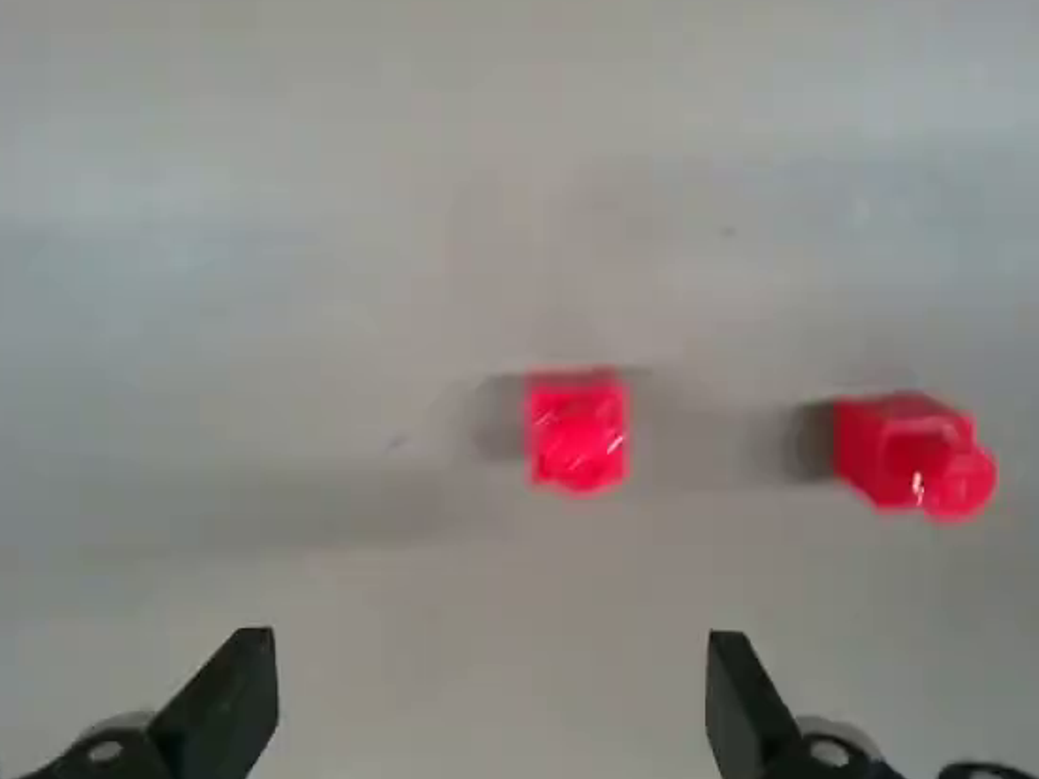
Operator: Please work out how wide the small red plastic block at pixel (906, 449) is. Report lengths in mm. No need to be exact. Answer in JSON.
Robot: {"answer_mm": 57}
Operator: Camera distance of the small red plastic block at pixel (906, 449) in mm? No need to be exact. Answer in JSON.
Robot: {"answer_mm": 247}
